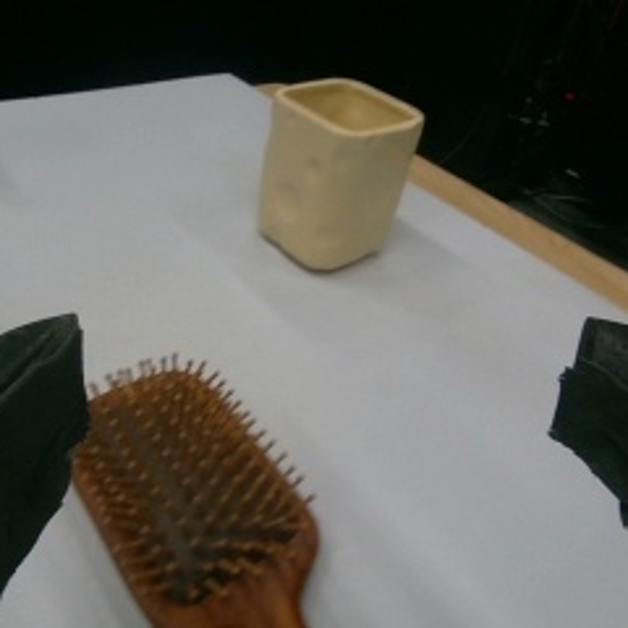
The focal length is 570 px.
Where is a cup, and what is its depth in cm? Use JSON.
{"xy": [362, 150], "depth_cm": 35.3}
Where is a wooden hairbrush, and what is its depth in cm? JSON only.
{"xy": [194, 503], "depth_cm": 23.3}
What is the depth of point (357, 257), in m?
0.424
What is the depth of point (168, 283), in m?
0.387
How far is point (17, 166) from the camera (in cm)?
48.4
